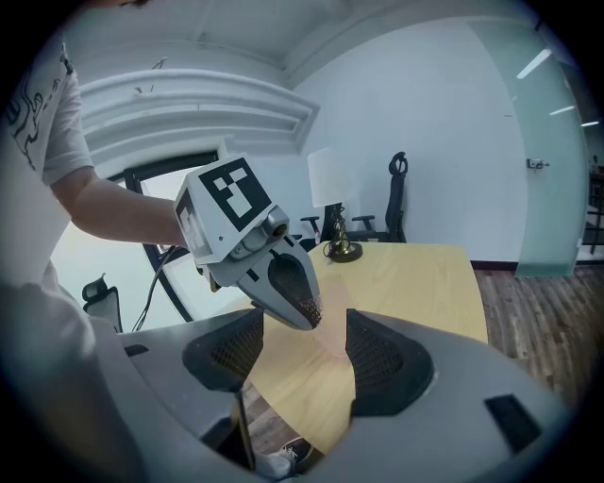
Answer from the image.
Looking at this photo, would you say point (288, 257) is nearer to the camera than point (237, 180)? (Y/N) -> N.
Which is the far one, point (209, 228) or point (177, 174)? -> My answer is point (177, 174).
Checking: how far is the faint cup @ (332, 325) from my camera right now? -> The faint cup @ (332, 325) sits about 15.0cm away.
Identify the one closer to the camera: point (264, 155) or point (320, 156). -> Closer: point (320, 156)
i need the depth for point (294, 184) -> Close to 174.9cm.
